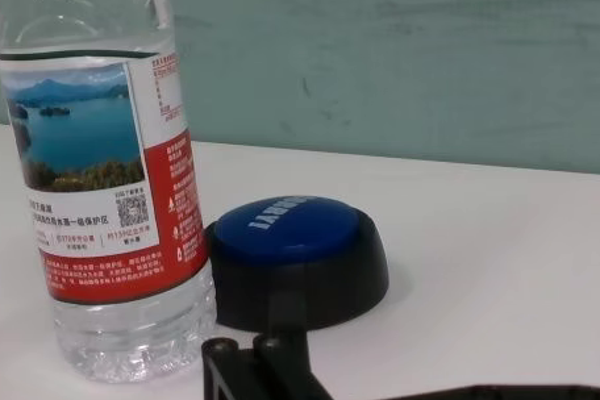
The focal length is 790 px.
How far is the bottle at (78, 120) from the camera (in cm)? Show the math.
Real size ≈ 5.9 cm
Endpoints: (14, 131), (181, 105)
Size in pixels = sqrt((181 - 14)^2 + (131 - 105)^2) = 169 px
Depth = focal length * real size / size in pixels = 790 * 5.9 / 169 = 27.6 cm
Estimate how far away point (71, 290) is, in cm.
28.8
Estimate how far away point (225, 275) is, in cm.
33.6
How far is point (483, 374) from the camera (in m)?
0.289
